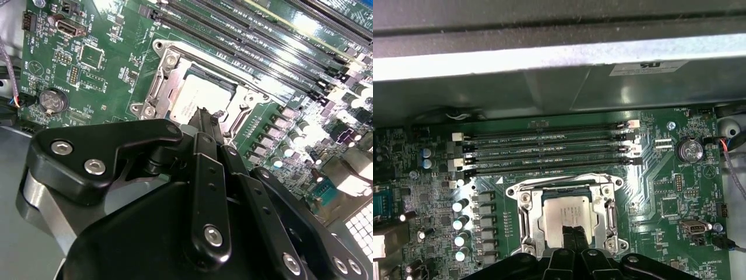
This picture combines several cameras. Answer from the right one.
Let's figure out how wide the round silver coin battery seen at column 691, row 149 is. A rough figure will do. Reply in plain English.
Width-wise, the round silver coin battery seen at column 691, row 149 comes in at 23 millimeters.
